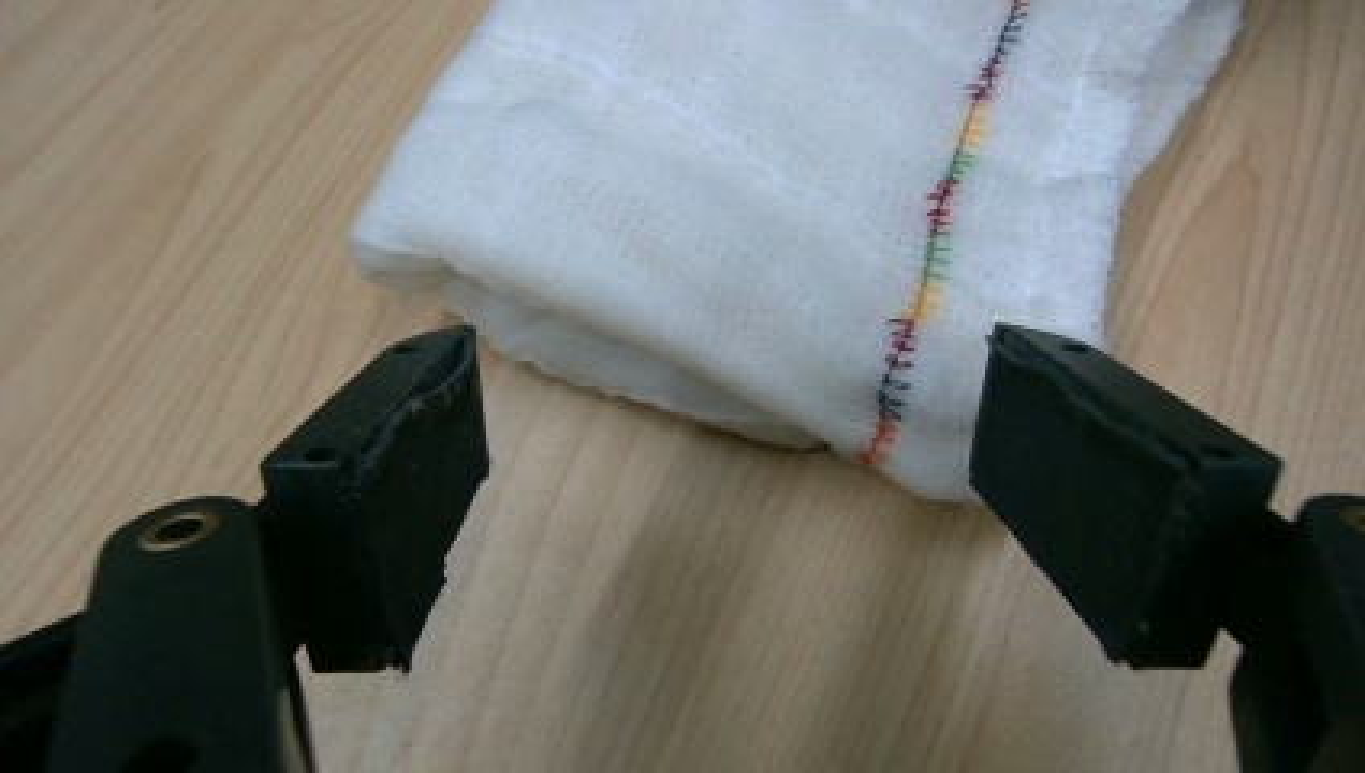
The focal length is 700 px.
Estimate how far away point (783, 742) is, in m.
0.110
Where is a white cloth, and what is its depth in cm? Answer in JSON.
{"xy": [735, 201], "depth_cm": 11.9}
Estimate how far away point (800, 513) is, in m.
0.124
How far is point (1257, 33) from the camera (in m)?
0.149
